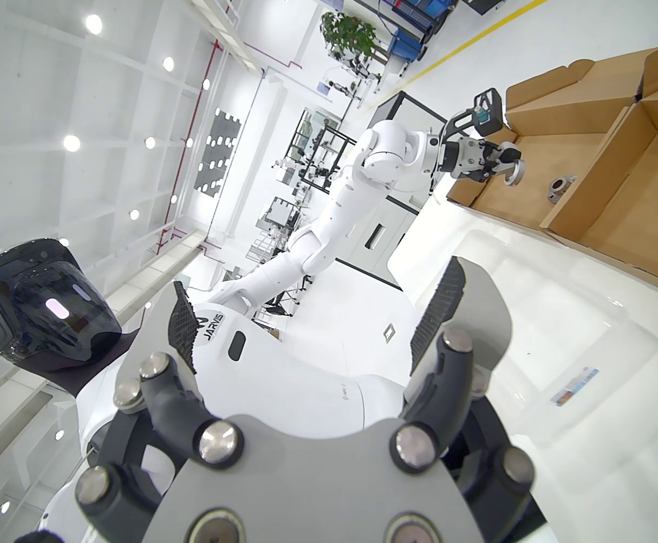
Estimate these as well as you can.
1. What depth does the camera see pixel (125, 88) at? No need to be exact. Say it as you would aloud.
Eleven feet
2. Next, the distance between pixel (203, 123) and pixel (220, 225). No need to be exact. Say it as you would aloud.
Seven feet
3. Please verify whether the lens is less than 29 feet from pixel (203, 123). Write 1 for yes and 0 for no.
1
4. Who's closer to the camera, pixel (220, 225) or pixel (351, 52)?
Pixel (351, 52)
